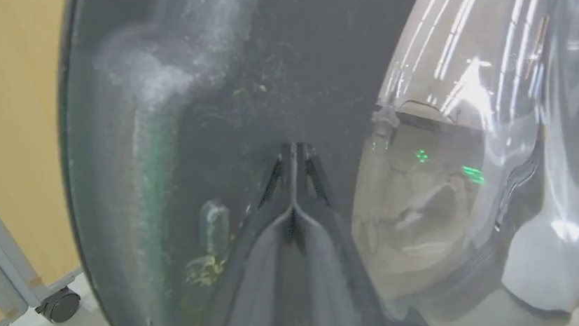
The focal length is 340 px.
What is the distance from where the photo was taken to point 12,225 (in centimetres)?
56.8

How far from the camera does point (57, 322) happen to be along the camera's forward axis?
0.719 metres

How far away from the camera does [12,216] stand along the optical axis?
565mm

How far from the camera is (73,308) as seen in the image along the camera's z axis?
0.735m

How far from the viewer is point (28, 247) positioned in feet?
1.962

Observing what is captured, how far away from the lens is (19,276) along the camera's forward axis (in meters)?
0.601

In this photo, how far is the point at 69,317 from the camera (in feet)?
2.383
